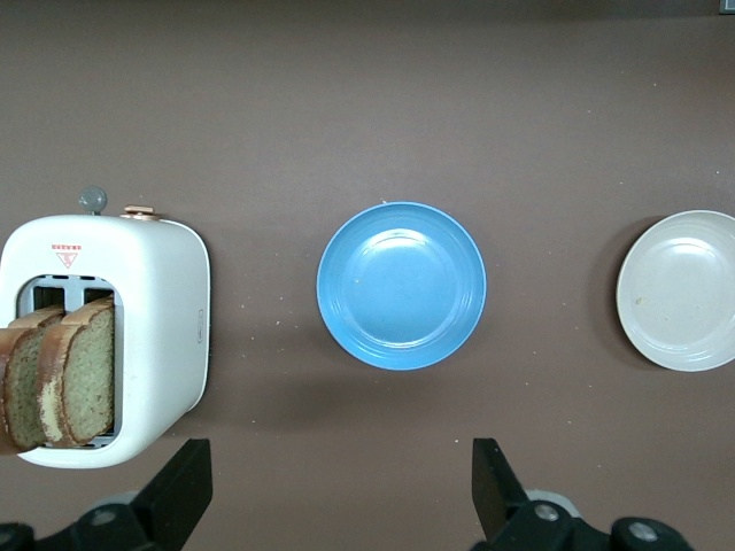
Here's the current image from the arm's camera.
Seen from the camera, of the point at (287, 333) and the point at (76, 254) the further one is the point at (287, 333).
The scene depth at the point at (202, 330) is 50.2 cm.
Measured in 3D, the distance from the point at (202, 330) to the point at (287, 333) is 9.9 cm.
The scene depth at the point at (511, 296) is 55.4 cm.
In camera coordinates, the point at (304, 278) has a depth of 54.2 cm.
The point at (153, 51) is at a depth of 51.2 cm.
From the lens, the point at (681, 388) is about 57.2 cm away.
